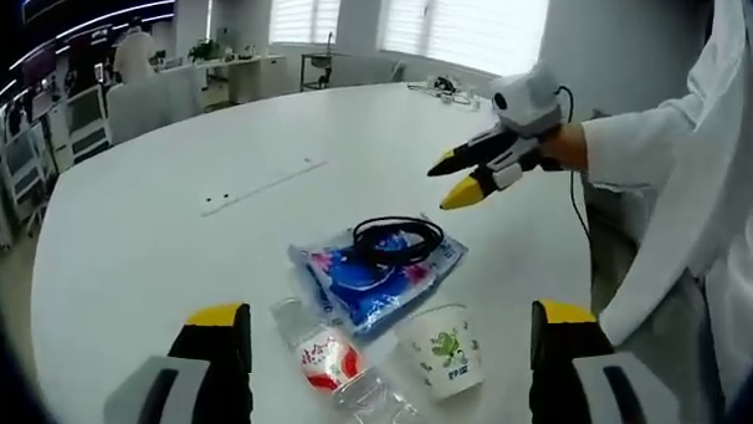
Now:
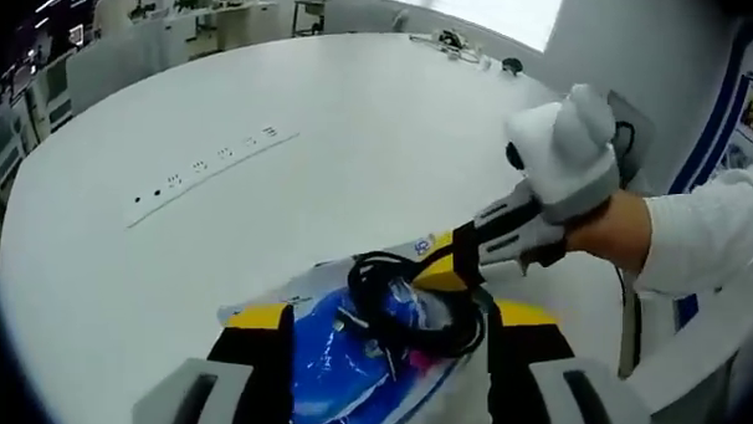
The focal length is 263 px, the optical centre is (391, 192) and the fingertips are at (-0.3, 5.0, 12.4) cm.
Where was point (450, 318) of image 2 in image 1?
[422, 239]
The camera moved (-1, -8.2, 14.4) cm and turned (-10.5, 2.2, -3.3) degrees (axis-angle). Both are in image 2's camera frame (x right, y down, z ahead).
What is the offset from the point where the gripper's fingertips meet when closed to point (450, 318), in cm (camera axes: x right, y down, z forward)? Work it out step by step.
In image 1: (422, 239)
Lens distortion: too large to triangulate
Depth by eye: about 18.8 cm
Right of the camera: about 4.7 cm
Down from the camera: about 10.1 cm
Offset = (right, down, depth) - fingertips = (4.7, 10.1, 18.8) - (-0.3, 5.0, 12.4) = (5.0, 5.1, 6.4) cm
Is that point where the fingertips would close? no
